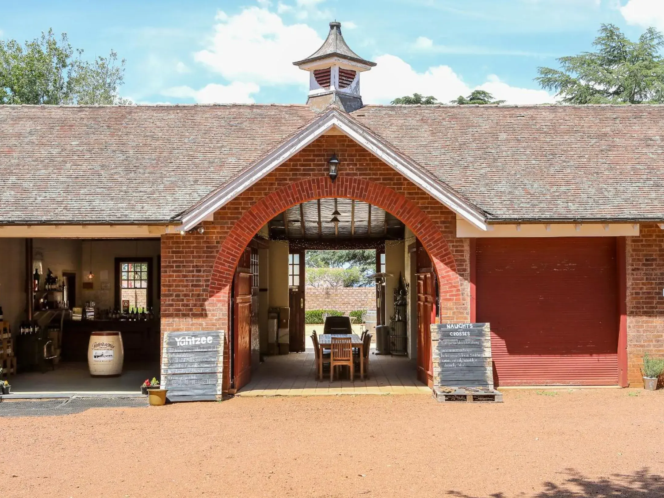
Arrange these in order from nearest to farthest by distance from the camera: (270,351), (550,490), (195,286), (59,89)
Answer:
(550,490) → (195,286) → (270,351) → (59,89)

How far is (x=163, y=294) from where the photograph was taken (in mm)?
11448

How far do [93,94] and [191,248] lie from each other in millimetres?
28268

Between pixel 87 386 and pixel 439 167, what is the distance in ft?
24.0

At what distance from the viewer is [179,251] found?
37.6 feet

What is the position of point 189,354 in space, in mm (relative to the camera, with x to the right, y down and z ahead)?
(-2225, 1648, 11207)

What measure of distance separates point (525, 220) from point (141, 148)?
7.13m

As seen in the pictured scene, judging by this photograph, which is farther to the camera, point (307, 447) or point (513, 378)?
point (513, 378)

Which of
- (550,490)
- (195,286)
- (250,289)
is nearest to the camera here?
(550,490)

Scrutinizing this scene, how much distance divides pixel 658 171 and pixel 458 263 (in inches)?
161

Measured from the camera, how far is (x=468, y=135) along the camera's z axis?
14.0 metres

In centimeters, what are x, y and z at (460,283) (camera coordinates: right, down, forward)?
(208, 56, 1155)

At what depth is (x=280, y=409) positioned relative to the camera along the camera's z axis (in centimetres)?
1050

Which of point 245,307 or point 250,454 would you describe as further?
point 245,307

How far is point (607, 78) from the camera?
95.3 feet

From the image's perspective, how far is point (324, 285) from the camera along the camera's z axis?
37760mm

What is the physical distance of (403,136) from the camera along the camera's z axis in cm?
1382

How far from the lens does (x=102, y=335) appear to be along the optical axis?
13.8 metres

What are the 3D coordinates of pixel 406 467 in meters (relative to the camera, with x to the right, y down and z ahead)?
(0.75, 2.19, 7.14)

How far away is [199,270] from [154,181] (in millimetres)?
1873

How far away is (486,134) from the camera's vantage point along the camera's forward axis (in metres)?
14.0

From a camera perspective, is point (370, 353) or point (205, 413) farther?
point (370, 353)

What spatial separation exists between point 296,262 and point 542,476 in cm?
1299
